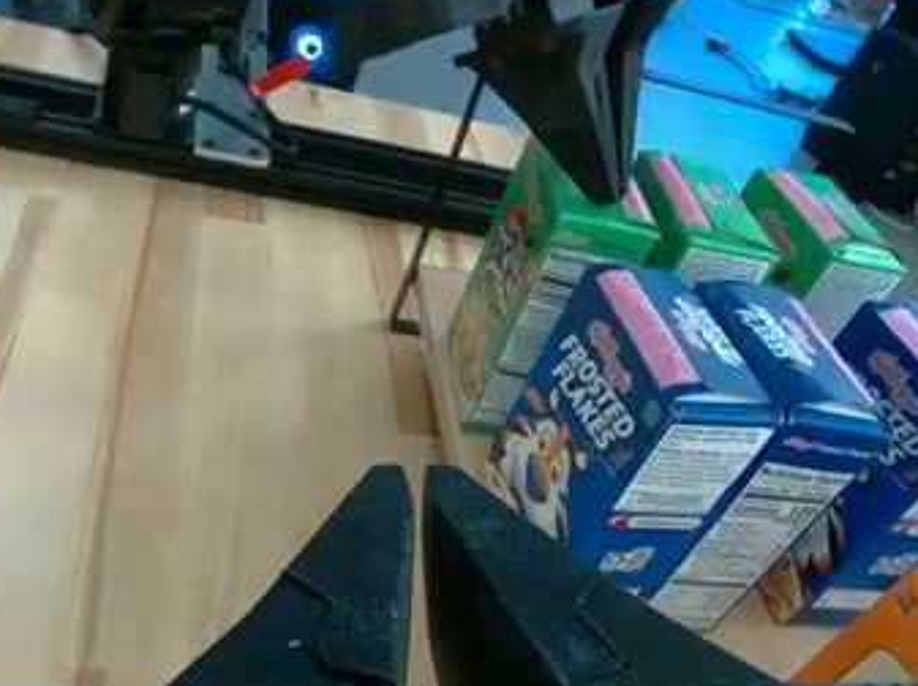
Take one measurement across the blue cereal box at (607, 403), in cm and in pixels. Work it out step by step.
Actual size ≈ 8.1 cm
Edges: (539, 355), (727, 489)
Size in pixels = √((727 - 539)² + (489 - 355)²) = 231 px
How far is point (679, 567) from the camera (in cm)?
31.5
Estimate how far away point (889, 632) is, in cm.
24.0
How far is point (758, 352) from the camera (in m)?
0.289
